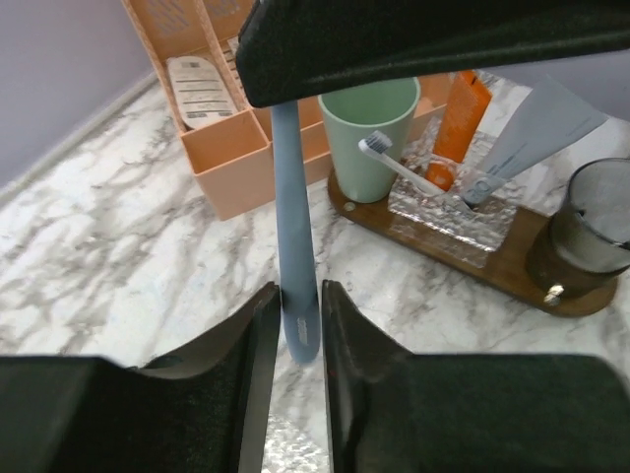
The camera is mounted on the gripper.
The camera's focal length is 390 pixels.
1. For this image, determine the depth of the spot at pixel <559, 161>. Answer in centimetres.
46.1
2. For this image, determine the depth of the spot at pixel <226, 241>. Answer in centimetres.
44.7
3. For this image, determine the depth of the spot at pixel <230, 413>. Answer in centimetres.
6.4
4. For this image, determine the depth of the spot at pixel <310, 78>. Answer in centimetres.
8.2
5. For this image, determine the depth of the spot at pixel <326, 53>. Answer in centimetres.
7.9
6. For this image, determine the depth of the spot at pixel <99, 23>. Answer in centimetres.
52.6
